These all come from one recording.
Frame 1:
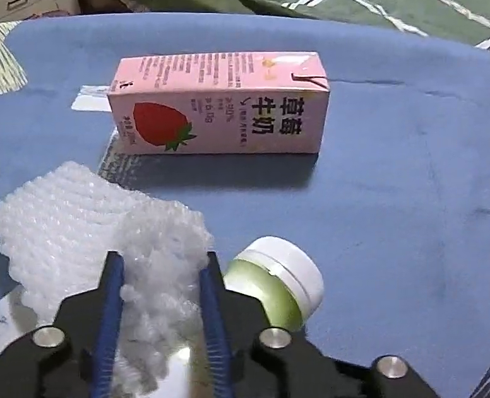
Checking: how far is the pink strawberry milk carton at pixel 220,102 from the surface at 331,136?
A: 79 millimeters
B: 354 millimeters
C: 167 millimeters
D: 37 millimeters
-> A
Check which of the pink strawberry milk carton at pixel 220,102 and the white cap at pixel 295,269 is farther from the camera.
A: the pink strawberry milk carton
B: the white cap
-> A
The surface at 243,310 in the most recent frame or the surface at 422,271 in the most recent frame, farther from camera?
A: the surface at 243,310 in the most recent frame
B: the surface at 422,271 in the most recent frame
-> B
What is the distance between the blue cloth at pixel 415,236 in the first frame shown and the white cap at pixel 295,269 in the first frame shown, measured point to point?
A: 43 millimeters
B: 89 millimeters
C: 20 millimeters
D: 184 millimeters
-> B
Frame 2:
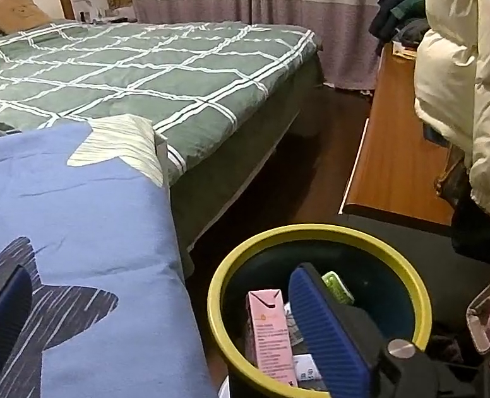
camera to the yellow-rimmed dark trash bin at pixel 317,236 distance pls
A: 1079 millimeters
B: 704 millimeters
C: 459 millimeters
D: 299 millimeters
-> C
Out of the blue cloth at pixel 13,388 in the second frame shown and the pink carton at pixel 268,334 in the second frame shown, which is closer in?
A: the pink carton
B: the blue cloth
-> B
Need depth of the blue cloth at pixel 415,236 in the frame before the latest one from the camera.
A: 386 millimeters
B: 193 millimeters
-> B
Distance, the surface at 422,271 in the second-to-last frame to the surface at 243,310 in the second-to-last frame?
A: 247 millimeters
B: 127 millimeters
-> B
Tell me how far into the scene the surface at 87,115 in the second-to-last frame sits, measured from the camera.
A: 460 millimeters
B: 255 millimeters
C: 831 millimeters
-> B
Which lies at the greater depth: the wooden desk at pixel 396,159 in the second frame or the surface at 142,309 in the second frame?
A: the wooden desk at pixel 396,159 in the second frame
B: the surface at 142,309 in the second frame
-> A
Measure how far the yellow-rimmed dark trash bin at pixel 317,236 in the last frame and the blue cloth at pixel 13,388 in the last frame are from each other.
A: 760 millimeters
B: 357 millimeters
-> B
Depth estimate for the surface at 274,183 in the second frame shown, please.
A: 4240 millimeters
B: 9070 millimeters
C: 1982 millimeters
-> C
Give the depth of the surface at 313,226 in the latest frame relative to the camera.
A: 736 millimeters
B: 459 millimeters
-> B
